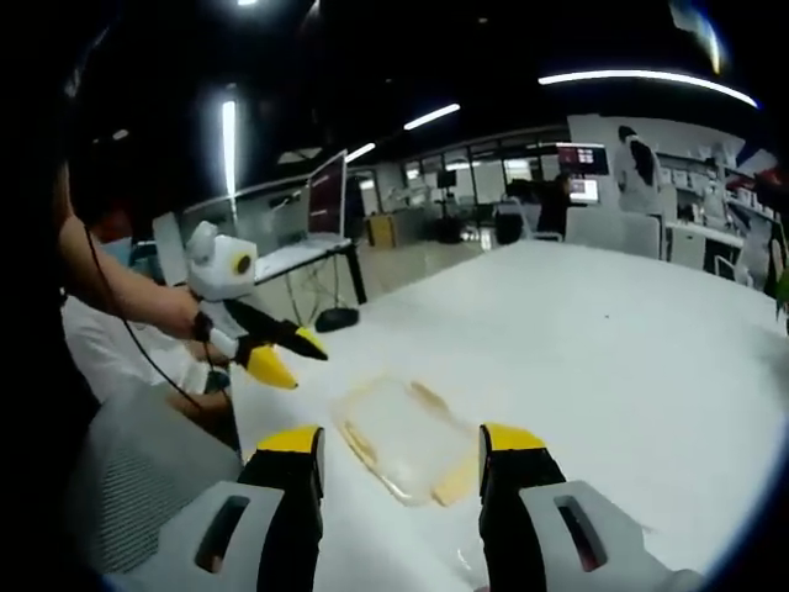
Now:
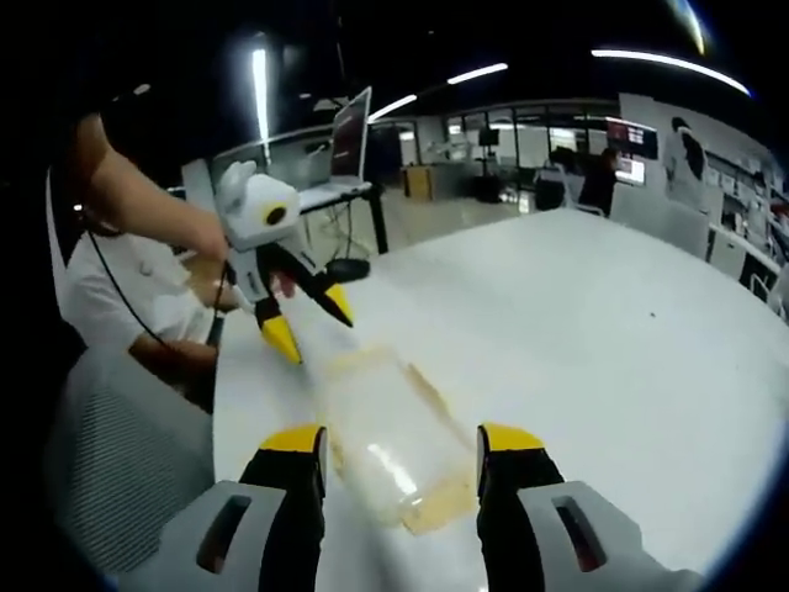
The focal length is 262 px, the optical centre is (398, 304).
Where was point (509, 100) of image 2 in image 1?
[464, 139]
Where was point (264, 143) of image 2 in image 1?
[231, 198]
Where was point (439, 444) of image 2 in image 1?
[448, 438]
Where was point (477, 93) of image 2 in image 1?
[432, 134]
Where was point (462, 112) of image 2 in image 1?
[419, 156]
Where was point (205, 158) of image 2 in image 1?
[175, 211]
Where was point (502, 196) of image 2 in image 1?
[463, 235]
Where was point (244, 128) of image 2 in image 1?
[212, 183]
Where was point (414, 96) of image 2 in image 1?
[373, 145]
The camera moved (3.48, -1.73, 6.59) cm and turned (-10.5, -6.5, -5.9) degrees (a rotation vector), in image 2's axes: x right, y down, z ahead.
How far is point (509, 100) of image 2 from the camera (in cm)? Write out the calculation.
In image 1: (464, 139)
Lens distortion: too large to triangulate
Depth by eye ≈ 330.5 cm
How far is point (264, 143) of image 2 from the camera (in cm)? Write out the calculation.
In image 1: (231, 198)
Lens distortion: too large to triangulate
Depth by eye ≈ 362.7 cm
